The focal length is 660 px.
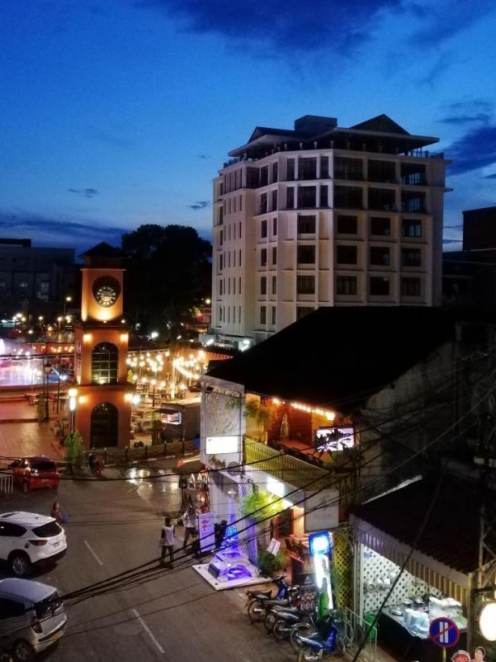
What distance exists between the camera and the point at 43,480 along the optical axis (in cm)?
3099

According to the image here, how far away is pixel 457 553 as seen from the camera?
13223 millimetres

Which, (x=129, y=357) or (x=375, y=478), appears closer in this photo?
(x=375, y=478)

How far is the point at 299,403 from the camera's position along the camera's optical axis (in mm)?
17848

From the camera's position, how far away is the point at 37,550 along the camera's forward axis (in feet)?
67.3

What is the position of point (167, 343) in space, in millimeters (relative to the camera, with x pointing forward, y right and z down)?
(58355, -7069, 1021)

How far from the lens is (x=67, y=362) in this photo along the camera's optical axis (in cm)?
5888

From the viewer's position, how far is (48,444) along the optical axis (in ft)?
126

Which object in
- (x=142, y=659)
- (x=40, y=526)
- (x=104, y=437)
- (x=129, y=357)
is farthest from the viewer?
(x=129, y=357)

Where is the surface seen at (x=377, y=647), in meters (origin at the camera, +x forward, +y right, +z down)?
(17.18, 3.16, 7.71)

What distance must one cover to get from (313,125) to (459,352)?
43567 millimetres

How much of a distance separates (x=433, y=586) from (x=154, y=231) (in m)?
67.3

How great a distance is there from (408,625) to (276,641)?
3386 mm

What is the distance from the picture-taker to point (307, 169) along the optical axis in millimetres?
50128

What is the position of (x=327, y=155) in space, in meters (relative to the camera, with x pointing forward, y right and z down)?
(49.01, 5.96, -13.20)

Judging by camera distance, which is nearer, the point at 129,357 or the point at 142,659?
the point at 142,659

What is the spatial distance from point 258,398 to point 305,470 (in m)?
5.33

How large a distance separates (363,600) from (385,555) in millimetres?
2040

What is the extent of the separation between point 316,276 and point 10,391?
25.5 meters

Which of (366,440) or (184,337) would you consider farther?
(184,337)

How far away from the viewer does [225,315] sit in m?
57.6

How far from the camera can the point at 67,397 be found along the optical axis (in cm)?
4228

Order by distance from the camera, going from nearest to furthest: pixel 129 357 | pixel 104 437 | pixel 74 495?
pixel 74 495
pixel 104 437
pixel 129 357
